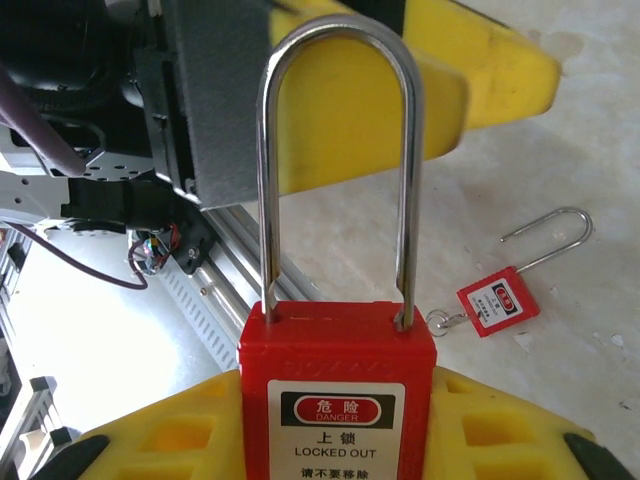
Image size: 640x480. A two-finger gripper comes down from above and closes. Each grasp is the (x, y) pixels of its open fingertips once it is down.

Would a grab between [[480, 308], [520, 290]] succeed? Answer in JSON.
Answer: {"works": false, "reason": "too_narrow"}

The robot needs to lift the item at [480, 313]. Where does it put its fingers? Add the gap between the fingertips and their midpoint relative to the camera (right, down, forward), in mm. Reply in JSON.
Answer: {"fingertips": [[460, 317], [543, 280]], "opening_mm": 67, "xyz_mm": [137, 42, 298]}

